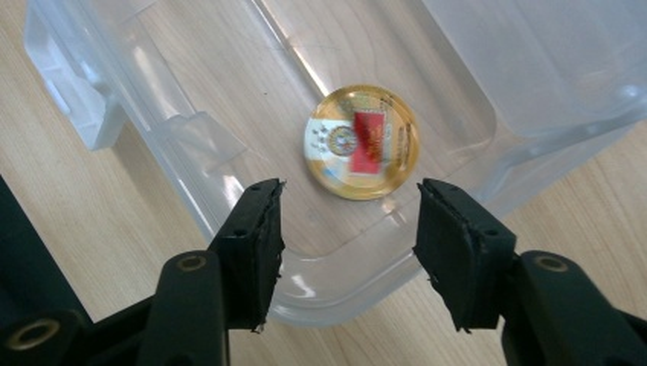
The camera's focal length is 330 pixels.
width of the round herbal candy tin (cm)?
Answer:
Maybe 7.2 cm.
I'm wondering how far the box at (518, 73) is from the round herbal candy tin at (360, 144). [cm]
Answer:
That's roughly 12.8 cm.
